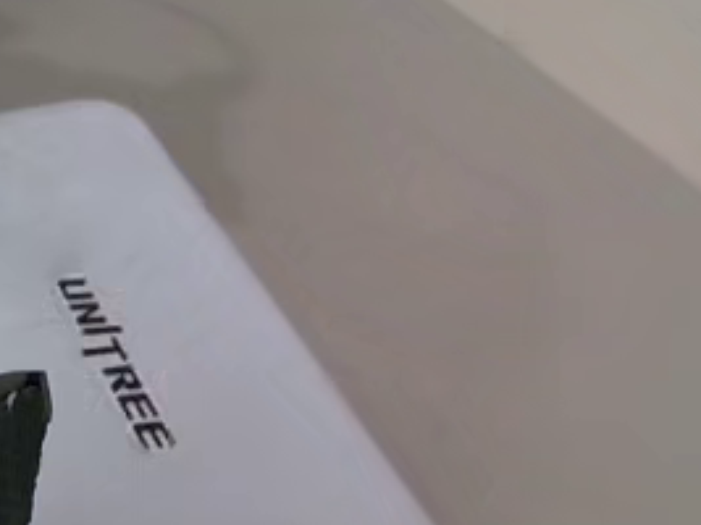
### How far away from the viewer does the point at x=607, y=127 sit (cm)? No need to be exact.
42 centimetres

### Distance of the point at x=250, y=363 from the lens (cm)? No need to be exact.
23 centimetres

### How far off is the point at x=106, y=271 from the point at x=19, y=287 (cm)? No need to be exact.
2 centimetres

